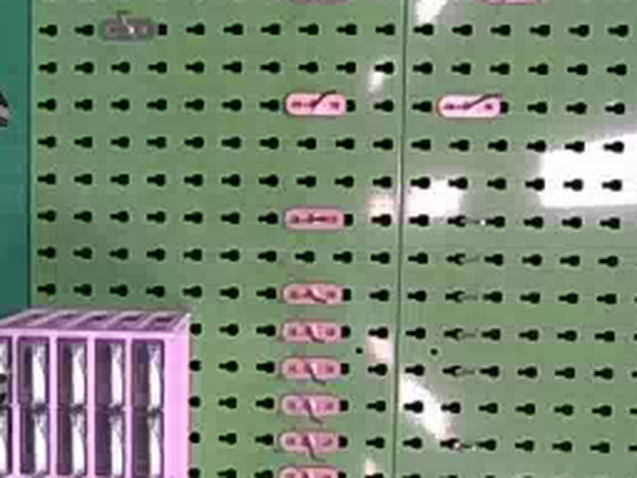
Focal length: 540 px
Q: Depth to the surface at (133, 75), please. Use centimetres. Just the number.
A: 68.7
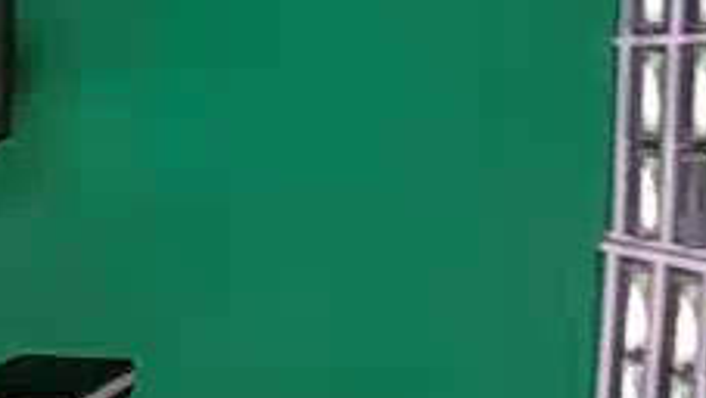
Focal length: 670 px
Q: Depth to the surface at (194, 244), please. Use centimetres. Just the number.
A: 41.5
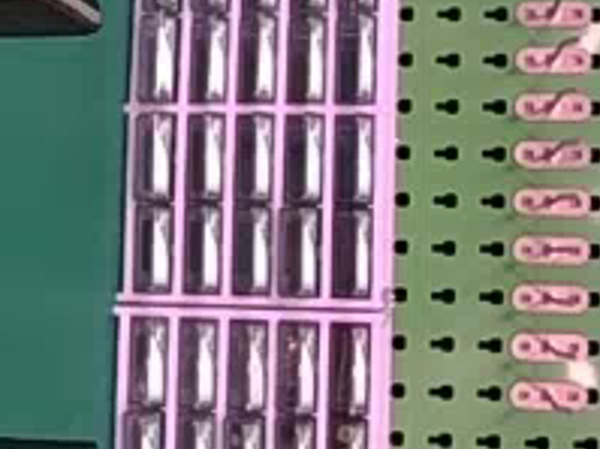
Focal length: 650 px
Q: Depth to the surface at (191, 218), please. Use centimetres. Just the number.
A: 56.4
